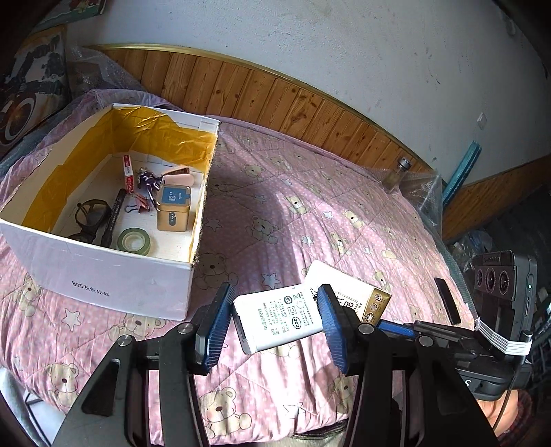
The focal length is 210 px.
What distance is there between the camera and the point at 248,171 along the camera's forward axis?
1.594ft

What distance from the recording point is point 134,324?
18.3 centimetres

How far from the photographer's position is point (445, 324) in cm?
40.9

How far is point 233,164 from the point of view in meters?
0.474

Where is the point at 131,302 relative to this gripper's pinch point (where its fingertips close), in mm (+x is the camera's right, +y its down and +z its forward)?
(-143, 34, 37)

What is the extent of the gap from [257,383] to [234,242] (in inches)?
8.18

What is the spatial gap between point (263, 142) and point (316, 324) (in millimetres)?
644

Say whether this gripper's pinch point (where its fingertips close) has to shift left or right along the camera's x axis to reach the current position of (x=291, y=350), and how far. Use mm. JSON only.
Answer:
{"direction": "right", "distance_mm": 21}

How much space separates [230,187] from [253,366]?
1.078 ft

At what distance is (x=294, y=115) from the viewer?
67.5 cm

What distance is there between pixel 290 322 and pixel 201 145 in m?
0.366

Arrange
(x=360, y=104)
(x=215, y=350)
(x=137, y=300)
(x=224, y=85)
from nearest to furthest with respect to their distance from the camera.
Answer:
(x=215, y=350)
(x=137, y=300)
(x=224, y=85)
(x=360, y=104)

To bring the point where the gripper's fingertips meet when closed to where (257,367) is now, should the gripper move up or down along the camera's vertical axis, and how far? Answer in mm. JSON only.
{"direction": "down", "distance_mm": 121}

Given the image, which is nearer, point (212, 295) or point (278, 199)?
point (212, 295)

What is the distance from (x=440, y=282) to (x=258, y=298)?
2.318 ft

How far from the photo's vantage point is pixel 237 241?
0.329m

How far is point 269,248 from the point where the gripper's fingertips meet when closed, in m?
0.216

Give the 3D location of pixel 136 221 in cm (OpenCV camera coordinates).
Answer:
(-21.0, -1.8, 26.9)

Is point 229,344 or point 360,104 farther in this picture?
point 360,104

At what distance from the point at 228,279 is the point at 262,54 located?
2.213 feet

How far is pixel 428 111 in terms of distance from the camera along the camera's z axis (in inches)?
25.60

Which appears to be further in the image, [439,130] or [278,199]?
[439,130]

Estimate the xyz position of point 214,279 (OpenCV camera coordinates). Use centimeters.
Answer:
(-8.1, 6.2, 27.0)

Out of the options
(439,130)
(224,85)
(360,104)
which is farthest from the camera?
(439,130)

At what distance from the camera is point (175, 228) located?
0.934 feet

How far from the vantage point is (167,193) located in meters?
0.266

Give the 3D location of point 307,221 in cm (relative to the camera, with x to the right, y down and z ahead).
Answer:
(6.8, -2.5, 44.3)
